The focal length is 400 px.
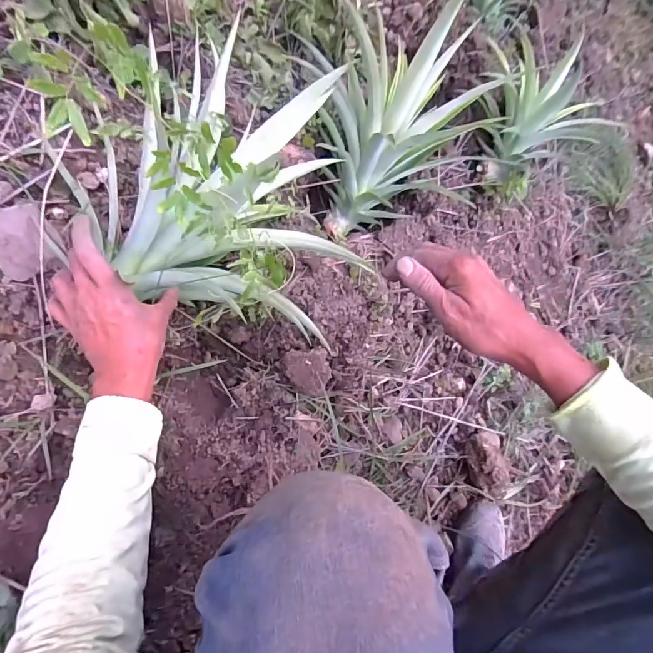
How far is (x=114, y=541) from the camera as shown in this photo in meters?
0.336

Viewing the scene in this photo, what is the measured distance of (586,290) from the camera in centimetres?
99.8

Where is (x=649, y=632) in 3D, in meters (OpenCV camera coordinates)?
(0.281, 0.265, 0.330)

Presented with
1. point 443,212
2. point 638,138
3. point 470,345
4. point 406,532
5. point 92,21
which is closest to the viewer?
point 406,532

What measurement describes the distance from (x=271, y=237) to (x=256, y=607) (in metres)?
0.358

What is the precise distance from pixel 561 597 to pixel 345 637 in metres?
0.345

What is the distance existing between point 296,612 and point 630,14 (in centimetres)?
204.5

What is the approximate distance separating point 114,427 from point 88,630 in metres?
0.163

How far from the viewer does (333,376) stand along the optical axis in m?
0.578

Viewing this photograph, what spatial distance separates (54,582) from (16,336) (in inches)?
11.83

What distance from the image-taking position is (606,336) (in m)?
1.002

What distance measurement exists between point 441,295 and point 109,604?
1.219 ft

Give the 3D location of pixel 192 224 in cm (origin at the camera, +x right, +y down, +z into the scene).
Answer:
(-13.3, -10.0, 40.9)

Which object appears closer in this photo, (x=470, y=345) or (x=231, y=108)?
(x=470, y=345)

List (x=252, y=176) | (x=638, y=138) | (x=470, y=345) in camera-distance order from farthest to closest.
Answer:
(x=638, y=138)
(x=252, y=176)
(x=470, y=345)

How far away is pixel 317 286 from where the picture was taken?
60.5 cm

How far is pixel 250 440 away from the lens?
21.66 inches

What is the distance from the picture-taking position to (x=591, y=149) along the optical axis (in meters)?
0.979

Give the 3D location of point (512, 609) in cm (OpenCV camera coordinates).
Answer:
(20.2, 30.7, 41.5)

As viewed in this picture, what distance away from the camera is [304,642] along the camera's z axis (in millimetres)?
151

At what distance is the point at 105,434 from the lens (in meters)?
0.384

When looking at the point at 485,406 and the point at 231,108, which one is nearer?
the point at 231,108

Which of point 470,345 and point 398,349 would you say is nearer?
point 470,345
